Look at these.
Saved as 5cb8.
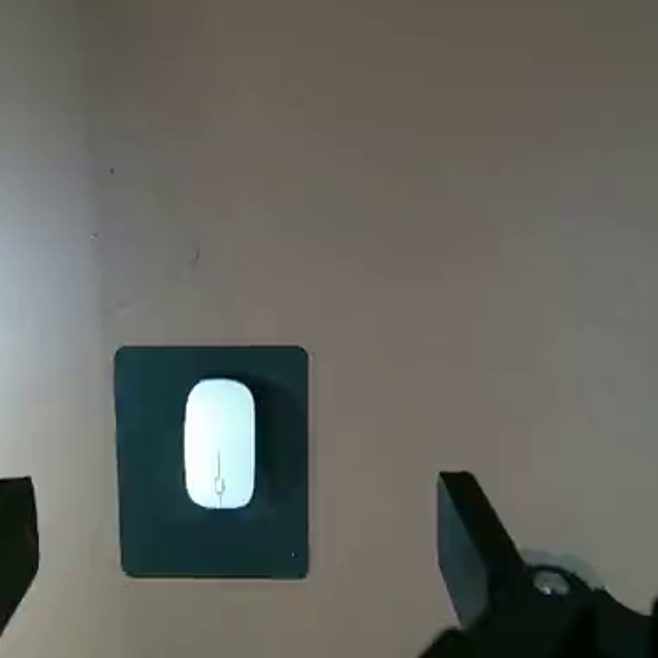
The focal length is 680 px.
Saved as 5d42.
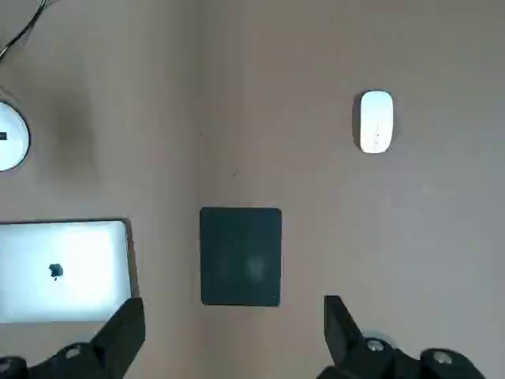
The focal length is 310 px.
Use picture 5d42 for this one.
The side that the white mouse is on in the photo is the right.
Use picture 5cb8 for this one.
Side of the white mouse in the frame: left.
